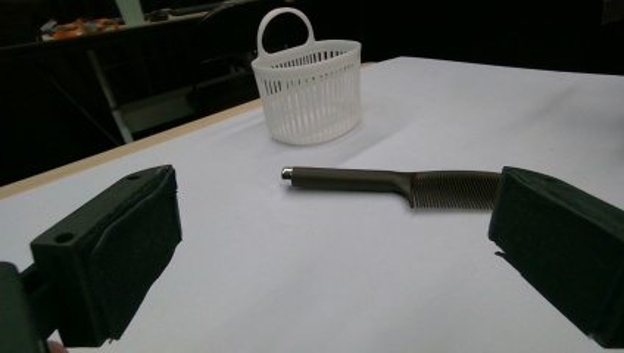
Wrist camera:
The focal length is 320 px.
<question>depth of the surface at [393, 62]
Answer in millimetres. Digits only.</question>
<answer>673</answer>
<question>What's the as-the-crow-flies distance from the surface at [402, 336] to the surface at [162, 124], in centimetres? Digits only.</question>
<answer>173.4</answer>
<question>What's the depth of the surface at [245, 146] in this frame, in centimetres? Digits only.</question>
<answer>39.5</answer>
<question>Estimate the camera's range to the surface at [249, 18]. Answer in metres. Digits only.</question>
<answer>1.106</answer>
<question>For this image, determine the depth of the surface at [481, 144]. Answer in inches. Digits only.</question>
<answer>13.4</answer>
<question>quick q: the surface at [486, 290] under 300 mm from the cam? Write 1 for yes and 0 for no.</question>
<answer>1</answer>
